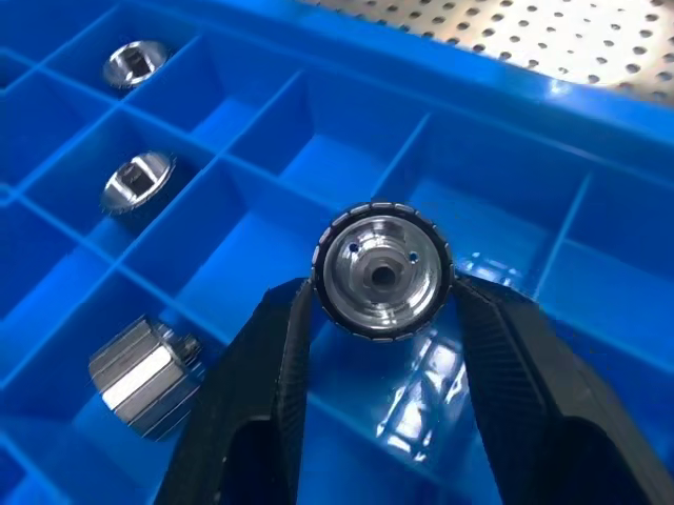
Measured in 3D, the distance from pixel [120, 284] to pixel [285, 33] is 11.0 centimeters.
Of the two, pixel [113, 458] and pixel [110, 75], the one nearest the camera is pixel [113, 458].
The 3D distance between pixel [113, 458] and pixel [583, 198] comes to 17.6 centimeters.
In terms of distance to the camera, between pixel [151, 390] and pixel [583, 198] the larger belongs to pixel [583, 198].
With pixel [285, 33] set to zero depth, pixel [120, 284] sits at -2.3 centimeters.
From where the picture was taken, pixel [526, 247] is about 14.9 centimeters away.
